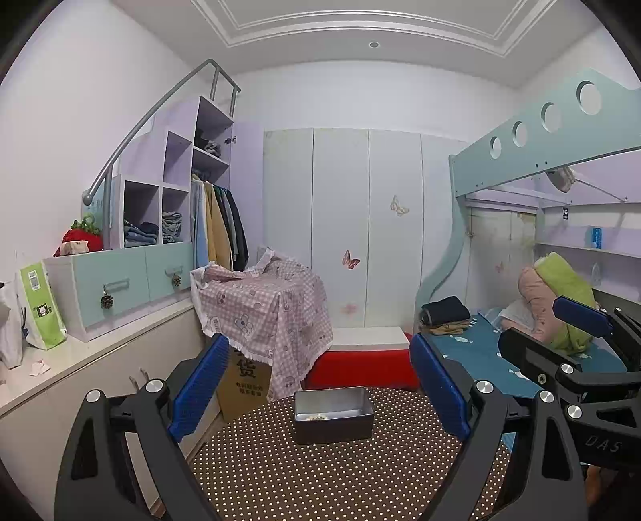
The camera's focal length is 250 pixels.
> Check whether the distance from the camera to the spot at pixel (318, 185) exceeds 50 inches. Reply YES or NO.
YES
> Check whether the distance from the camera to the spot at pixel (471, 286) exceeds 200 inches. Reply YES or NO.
NO
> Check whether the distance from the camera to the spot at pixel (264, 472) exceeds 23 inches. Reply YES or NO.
NO
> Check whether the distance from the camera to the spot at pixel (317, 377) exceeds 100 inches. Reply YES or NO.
NO
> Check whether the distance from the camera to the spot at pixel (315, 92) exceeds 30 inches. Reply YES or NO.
YES
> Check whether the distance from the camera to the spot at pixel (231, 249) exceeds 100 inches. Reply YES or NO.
NO
